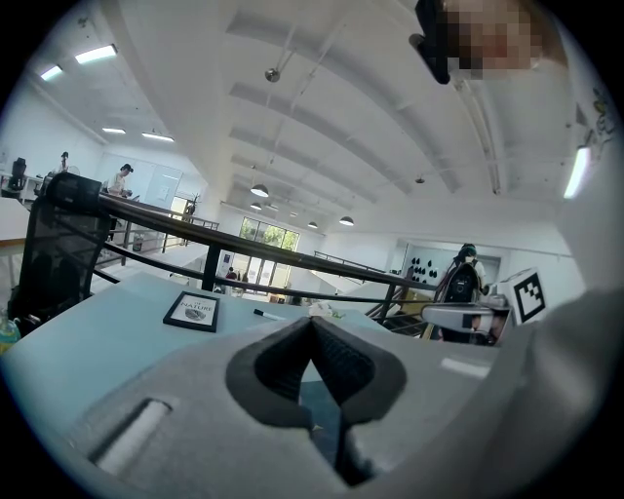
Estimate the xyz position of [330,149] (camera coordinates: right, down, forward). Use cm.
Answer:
(47.9, -247.3, 342.1)

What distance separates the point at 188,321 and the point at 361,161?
4364 millimetres

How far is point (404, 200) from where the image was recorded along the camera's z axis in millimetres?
4325

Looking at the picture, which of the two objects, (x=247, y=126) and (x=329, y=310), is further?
(x=247, y=126)

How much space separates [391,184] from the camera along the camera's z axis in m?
3.978

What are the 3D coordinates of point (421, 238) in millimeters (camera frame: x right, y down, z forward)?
(3148, -176, 3630)

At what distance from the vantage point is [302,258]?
0.820m

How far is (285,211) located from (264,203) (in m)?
0.950

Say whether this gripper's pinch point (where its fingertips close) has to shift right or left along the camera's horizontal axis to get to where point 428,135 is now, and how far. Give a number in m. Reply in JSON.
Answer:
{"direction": "right", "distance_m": 2.179}

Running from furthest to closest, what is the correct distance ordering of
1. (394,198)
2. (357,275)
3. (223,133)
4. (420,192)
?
(394,198)
(420,192)
(223,133)
(357,275)

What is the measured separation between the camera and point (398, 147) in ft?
8.548

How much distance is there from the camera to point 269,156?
12.994ft

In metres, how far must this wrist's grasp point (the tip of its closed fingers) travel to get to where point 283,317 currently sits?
0.534

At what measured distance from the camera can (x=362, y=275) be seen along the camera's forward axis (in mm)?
1019

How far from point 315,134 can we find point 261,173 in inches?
103.35

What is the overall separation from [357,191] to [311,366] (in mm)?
5176

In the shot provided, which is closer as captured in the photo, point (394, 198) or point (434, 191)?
point (434, 191)

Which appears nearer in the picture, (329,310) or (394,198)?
(329,310)

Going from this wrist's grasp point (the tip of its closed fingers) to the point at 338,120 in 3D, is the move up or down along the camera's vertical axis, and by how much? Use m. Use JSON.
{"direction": "up", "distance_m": 2.639}

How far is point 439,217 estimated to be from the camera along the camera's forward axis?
325.3 cm

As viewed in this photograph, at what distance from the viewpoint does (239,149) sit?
3.749 meters

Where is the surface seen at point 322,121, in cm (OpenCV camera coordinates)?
(23.0, -267.2, 262.8)

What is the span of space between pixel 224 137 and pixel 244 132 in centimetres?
55.9

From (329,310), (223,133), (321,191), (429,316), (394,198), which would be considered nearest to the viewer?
(429,316)

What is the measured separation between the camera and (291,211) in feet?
21.125

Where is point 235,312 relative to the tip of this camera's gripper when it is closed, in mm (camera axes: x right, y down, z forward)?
(-292, 201, 374)

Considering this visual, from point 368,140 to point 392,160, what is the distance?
826 millimetres
